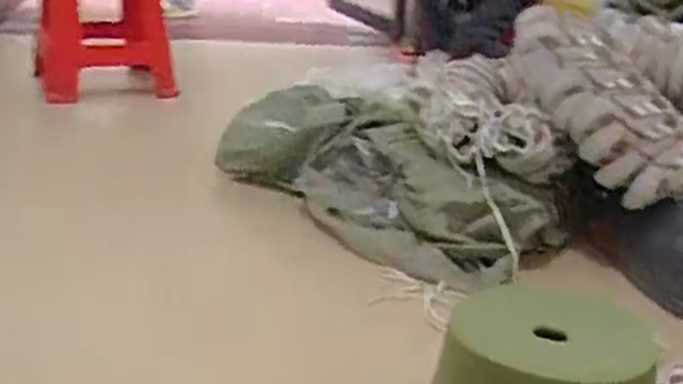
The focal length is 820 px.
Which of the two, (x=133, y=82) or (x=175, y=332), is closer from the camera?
(x=175, y=332)

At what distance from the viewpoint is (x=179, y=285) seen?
1.67 meters

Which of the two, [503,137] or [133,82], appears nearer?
[503,137]

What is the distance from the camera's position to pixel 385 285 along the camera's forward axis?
160.6cm

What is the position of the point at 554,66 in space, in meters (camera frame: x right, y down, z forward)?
(0.422, -0.249, 1.613)

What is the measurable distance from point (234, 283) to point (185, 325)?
0.470 feet

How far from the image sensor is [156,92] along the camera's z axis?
2512 millimetres

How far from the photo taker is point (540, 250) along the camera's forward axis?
1633mm

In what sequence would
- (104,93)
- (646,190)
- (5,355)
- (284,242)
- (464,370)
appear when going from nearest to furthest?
(464,370) → (5,355) → (646,190) → (284,242) → (104,93)

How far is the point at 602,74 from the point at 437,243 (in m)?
0.48

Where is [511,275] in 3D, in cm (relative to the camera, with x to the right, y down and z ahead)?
(33.2, 16.2, 159.5)

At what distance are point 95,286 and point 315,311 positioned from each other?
0.44 metres

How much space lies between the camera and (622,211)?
61.89 inches

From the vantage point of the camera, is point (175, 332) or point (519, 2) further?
point (519, 2)

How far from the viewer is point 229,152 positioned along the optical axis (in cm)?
195.0

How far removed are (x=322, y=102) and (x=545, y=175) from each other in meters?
0.62

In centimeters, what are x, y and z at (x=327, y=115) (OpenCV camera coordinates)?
(-3.4, -18.2, 197.4)

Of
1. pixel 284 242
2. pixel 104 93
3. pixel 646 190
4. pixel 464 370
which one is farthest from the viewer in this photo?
pixel 104 93

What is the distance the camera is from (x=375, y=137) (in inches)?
71.75

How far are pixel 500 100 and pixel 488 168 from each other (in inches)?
5.70

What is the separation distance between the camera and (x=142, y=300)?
5.333 feet

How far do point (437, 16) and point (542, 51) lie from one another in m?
1.11

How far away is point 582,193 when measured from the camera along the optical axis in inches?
61.63
